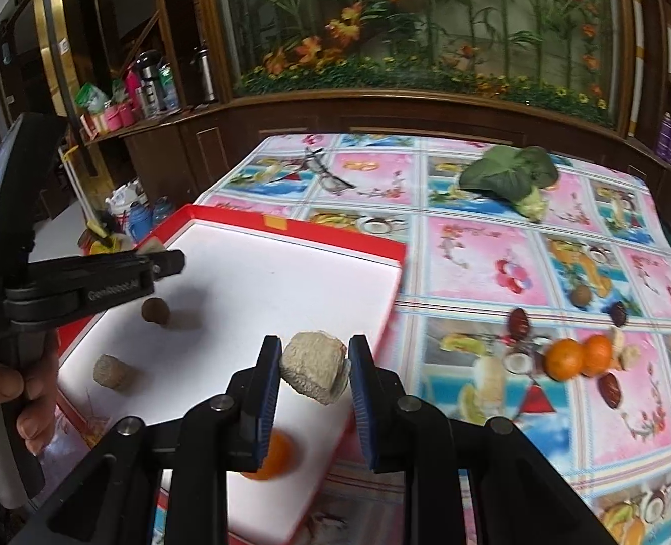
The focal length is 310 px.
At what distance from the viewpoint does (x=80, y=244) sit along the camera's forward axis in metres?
1.596

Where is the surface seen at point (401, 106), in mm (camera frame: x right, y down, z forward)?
(251, -598, 994)

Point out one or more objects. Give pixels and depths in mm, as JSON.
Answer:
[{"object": "similar pale chunk", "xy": [313, 374], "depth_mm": 98}, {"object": "flowered tablecloth", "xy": [492, 248], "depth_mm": 285}, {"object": "red-rimmed white tray", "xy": [396, 251], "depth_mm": 259}]

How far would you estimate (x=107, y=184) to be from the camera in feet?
4.895

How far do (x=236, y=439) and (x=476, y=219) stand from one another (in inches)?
13.13

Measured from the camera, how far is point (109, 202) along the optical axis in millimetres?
1385

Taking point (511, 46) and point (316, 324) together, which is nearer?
point (316, 324)

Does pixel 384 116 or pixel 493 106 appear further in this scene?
pixel 384 116

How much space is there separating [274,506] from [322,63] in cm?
125.4

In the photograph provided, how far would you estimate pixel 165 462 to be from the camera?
0.058 meters

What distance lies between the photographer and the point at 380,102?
100.1 centimetres

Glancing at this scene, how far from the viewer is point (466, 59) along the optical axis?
0.867 meters

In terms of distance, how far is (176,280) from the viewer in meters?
0.263

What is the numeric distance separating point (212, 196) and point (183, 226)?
0.078 m

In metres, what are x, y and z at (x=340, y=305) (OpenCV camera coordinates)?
(0.004, 0.025, 0.240)

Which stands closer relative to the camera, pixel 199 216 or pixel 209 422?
pixel 209 422

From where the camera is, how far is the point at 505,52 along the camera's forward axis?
0.807 meters

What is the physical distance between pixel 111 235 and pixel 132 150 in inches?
25.73
